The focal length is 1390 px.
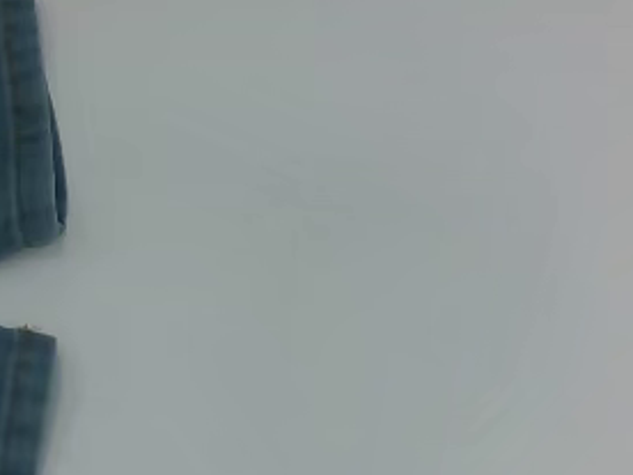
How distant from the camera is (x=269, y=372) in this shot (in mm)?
530

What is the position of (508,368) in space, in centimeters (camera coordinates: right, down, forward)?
(7.3, 5.0, 54.4)

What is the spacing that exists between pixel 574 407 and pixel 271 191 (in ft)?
0.506

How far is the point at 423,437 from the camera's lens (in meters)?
0.518

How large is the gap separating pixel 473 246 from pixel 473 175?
4.1 cm

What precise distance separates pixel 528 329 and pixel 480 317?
1.9cm

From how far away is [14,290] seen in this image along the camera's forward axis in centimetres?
54.5

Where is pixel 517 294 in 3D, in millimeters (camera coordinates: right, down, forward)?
(79, 23, 570)

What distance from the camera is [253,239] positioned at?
57.6cm

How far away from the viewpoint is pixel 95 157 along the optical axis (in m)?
0.600

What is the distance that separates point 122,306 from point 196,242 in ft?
0.150

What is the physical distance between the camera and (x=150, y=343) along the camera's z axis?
53.4 cm

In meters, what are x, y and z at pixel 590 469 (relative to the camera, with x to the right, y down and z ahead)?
(0.098, 0.084, 0.517)

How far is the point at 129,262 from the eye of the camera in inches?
22.08

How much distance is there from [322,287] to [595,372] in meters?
0.109

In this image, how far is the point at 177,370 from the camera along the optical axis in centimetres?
52.6

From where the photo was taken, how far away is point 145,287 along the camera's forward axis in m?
0.552

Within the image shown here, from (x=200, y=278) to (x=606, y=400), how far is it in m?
0.162
